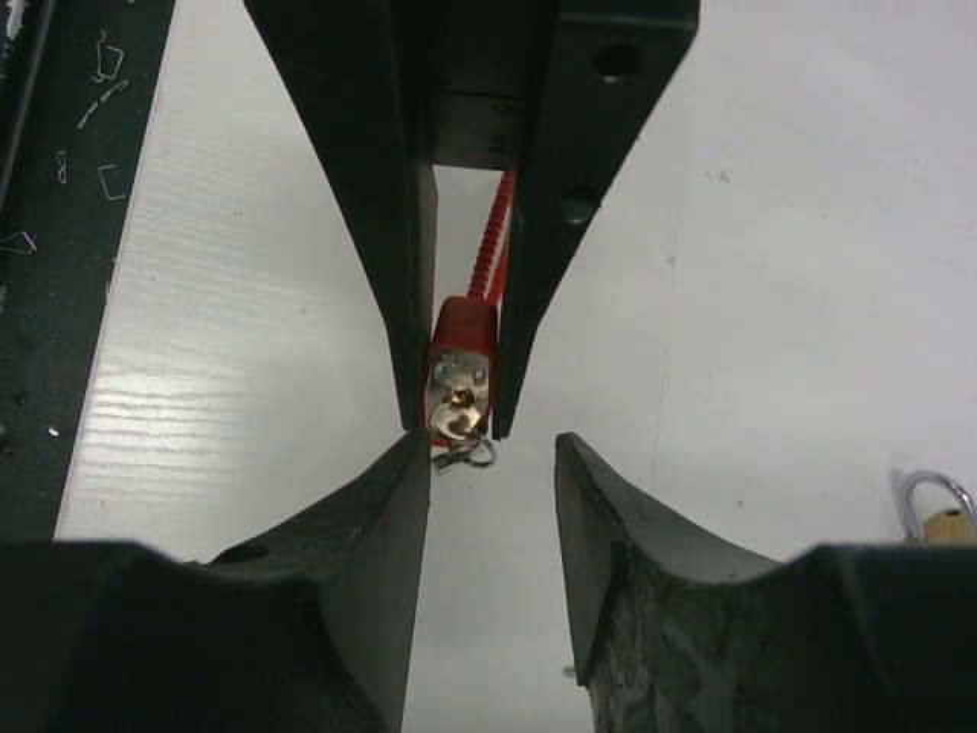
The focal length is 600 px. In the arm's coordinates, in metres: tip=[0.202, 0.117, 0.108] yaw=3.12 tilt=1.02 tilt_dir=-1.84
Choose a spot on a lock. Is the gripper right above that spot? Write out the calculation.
Lock: pixel (951, 526)
Going straight down, the gripper lands at: (483, 447)
Error right in the image: about 0.321 m
Error up in the image: about -0.051 m
Image right, in the arm's axes = (cos(yaw), sin(yaw)) = (cos(3.12), sin(3.12)) = (-1.000, 0.022)
Image up, in the arm's axes = (-sin(yaw), cos(yaw)) = (-0.022, -1.000)
Move = error right * image right + error up * image up = 0.321 * (-1.000, 0.022) + (-0.051) * (-0.022, -1.000) = (-0.320, 0.058) m
New position = tip + move = (0.202, 0.117) + (-0.320, 0.058) = (-0.118, 0.175) m
Length of the move = sqrt((-0.320)^2 + 0.058^2) = 0.325 m
Lined up (within 0.02 m)? 0.325 >= 0.02, so no
